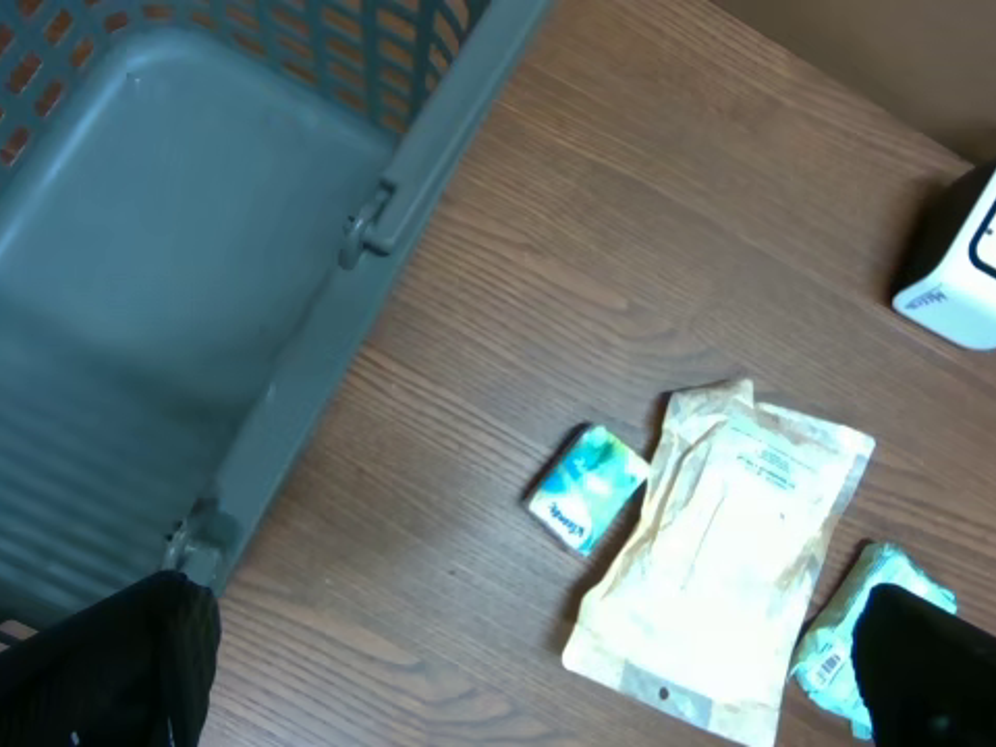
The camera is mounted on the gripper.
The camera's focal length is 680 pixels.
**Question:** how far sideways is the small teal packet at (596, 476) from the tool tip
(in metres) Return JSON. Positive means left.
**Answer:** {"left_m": -0.045}

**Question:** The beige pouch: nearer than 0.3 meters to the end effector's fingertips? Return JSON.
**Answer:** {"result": false}

